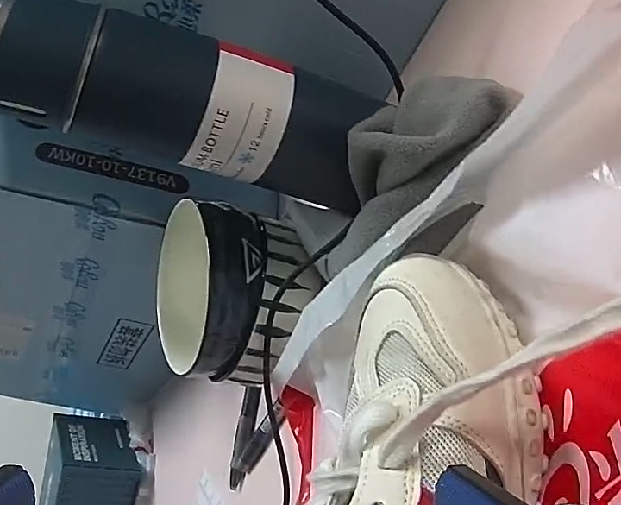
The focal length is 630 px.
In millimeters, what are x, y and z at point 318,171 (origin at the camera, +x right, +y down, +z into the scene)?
(4, -40, 321)

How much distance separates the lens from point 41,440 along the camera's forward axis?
79.57 inches

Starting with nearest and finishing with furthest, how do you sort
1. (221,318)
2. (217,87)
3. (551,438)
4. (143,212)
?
(551,438) < (217,87) < (221,318) < (143,212)

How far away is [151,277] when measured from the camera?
0.534 meters

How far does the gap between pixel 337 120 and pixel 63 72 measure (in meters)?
0.132

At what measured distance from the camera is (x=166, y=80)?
27.9 centimetres

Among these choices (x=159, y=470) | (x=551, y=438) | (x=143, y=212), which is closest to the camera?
(x=551, y=438)

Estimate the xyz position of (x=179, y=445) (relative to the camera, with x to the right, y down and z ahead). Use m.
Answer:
(-0.132, 0.196, 0.627)

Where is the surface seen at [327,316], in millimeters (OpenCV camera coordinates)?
(8, 30, 308)

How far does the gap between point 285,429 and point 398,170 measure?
215 mm

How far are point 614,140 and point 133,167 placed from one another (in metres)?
0.363

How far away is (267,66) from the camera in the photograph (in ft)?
0.997

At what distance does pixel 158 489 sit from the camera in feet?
2.163

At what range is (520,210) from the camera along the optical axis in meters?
0.228

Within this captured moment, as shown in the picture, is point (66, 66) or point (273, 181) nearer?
point (66, 66)

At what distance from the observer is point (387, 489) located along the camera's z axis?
18.3cm

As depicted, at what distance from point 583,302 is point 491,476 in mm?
65

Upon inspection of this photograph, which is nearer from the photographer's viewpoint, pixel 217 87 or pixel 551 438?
pixel 551 438

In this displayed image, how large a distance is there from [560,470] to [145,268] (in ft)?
1.280

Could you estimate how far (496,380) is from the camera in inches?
6.95

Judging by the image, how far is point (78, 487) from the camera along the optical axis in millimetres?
656

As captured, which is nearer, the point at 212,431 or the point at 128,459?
the point at 212,431

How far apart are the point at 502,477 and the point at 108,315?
47.2 cm
